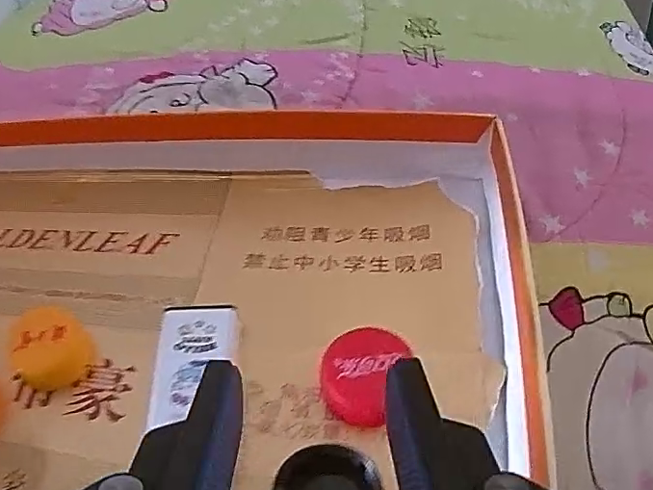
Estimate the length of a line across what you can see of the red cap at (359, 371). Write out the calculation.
Actual size ≈ 3.1 cm
Edge pixels: (339, 420), (378, 328)
Apparent size = sqrt((378 - 339)^2 + (420 - 328)^2) = 100 px
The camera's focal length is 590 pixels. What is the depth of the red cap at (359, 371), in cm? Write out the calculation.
Distance from the camera = focal length * actual size / apparent size = 590 * 3.1 / 100 = 18.3 cm
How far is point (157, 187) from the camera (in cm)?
25.6
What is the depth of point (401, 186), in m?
0.24
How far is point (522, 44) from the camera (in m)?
0.33
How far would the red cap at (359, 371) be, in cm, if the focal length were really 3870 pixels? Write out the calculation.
Distance from the camera = focal length * actual size / apparent size = 3870 * 3.1 / 100 = 120.0 cm
